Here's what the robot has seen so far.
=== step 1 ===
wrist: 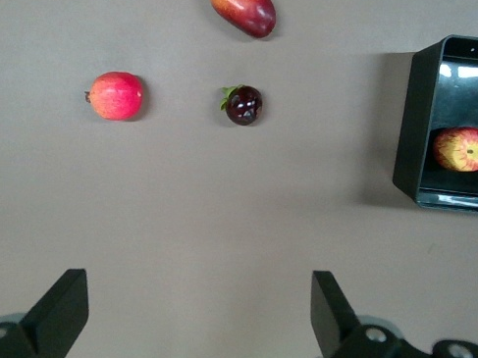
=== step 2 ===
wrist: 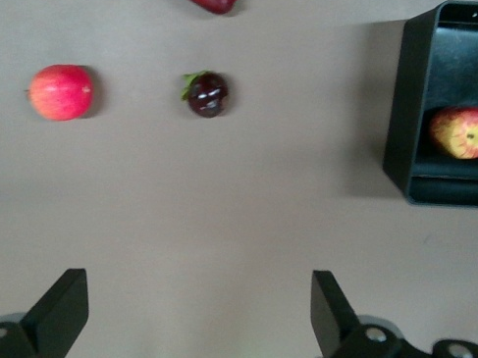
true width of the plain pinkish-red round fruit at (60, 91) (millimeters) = 82
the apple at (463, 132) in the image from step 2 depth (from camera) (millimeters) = 486
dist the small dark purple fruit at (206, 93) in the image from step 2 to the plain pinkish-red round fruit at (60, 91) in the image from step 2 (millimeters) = 188
